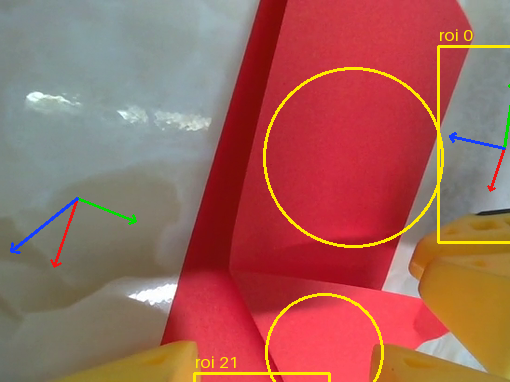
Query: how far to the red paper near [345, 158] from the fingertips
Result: 6.3 centimeters in a straight line.
